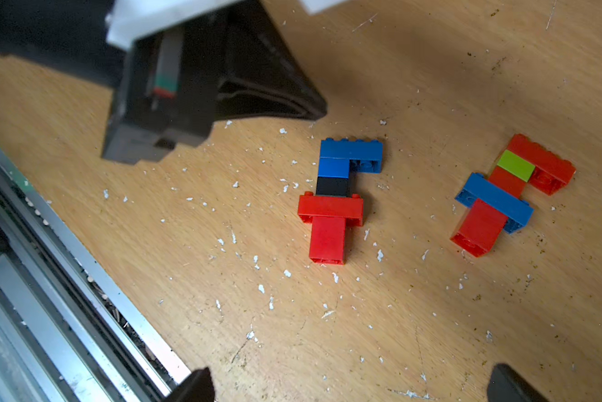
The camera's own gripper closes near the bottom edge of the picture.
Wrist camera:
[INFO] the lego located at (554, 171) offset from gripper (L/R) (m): right by 0.20
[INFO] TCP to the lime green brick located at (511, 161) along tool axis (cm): 22
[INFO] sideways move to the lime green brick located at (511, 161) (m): right by 0.16
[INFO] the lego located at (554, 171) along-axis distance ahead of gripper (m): 0.21
